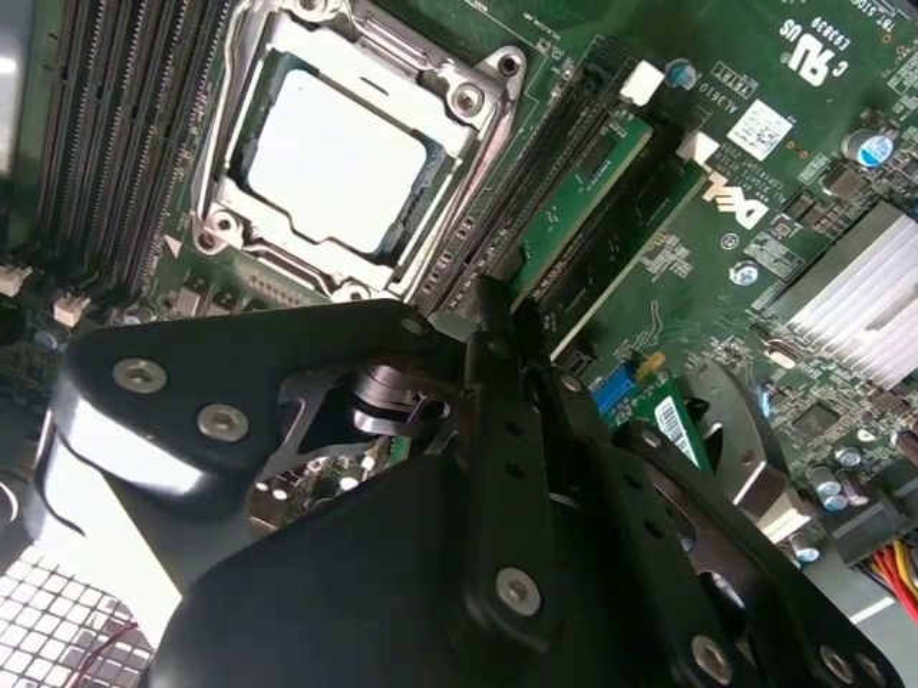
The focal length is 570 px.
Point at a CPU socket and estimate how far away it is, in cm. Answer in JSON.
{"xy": [355, 136], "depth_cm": 15.6}
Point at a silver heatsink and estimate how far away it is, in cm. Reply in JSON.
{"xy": [852, 307], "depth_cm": 16.3}
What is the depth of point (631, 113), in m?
0.146
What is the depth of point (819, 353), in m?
0.185
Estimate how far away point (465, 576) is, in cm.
6.4
